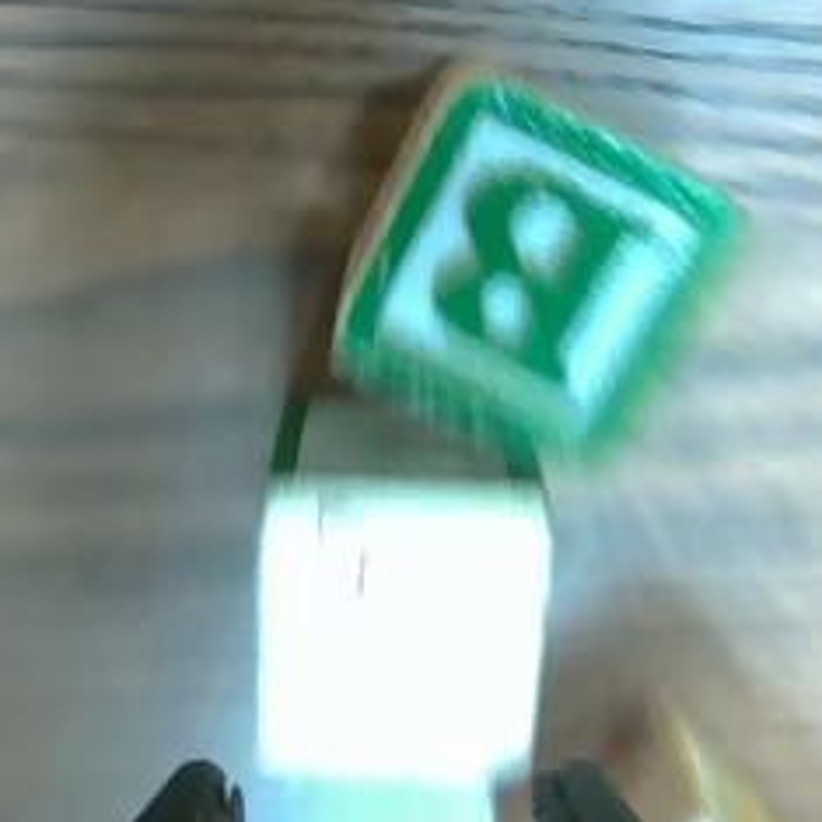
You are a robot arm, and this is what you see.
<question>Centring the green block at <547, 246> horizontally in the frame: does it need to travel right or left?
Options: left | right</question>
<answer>left</answer>
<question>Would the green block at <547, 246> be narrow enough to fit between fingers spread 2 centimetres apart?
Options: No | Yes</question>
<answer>No</answer>
